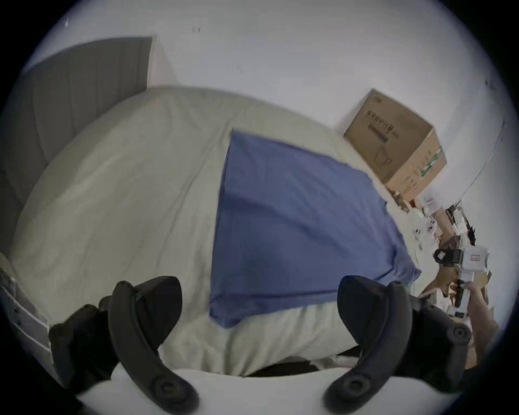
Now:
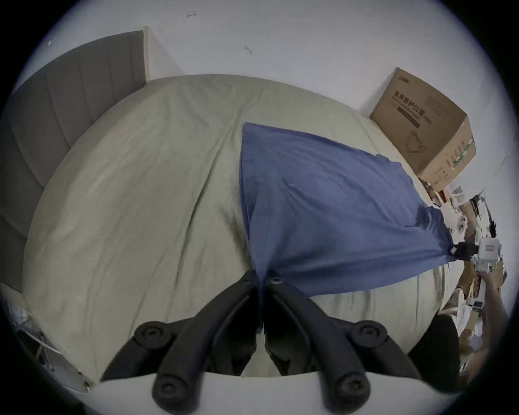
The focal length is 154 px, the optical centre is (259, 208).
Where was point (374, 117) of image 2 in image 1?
[348, 135]
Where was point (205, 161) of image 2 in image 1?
[198, 155]
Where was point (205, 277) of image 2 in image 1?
[192, 229]
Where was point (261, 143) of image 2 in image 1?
[242, 147]
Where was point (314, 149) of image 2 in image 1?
[283, 154]
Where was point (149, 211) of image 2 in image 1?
[153, 183]
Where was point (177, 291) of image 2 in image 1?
[169, 238]
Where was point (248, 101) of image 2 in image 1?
[235, 115]
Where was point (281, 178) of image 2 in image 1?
[255, 171]
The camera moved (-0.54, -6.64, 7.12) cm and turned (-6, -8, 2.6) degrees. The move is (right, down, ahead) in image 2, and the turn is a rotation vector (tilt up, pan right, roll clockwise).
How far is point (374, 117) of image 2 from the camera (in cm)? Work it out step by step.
In image 1: (348, 135)
Lens distortion: too large to triangulate
Depth by eye ≈ 77.3 cm
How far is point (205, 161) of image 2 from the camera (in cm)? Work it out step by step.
In image 1: (198, 155)
Lens distortion: too large to triangulate
Depth by eye ≈ 24.5 cm
